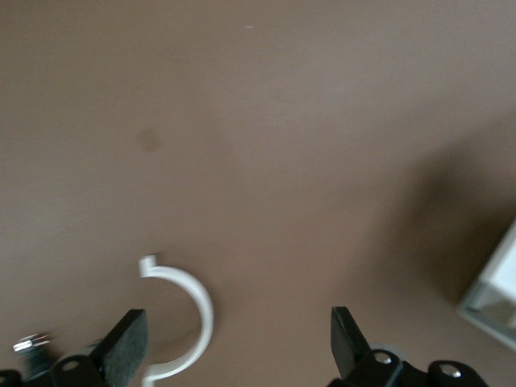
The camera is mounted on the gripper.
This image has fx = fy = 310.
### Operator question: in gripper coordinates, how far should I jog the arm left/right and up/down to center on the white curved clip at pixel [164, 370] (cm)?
Go 13.2cm left and 21.9cm down.

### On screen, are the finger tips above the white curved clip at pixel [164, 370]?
Yes.

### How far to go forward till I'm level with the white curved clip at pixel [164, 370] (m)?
It's 0.275m.

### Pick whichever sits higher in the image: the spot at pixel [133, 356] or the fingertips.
In the image, the fingertips appear higher than the spot at pixel [133, 356].

